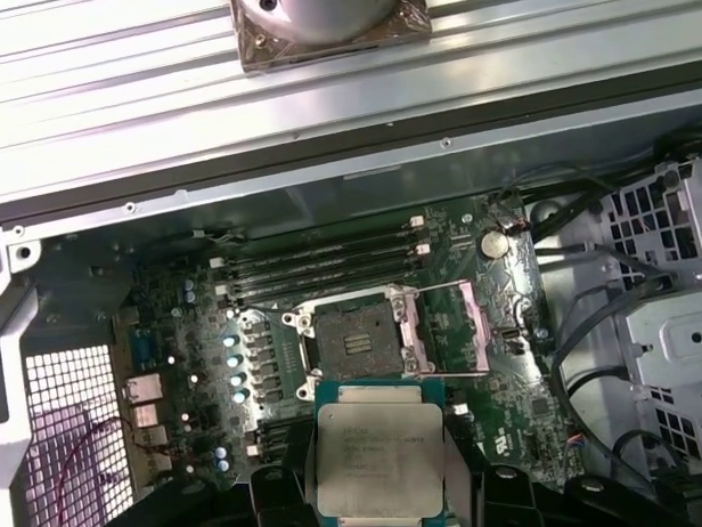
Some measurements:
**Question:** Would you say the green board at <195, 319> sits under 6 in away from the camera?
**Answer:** No.

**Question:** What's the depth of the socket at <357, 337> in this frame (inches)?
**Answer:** 13.0 in.

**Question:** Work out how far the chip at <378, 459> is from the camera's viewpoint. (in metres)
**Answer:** 0.153 m.

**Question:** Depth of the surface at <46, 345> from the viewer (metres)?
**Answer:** 0.244 m.

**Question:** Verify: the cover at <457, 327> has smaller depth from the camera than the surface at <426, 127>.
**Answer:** No.

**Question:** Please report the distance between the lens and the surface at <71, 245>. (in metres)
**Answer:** 0.233 m.

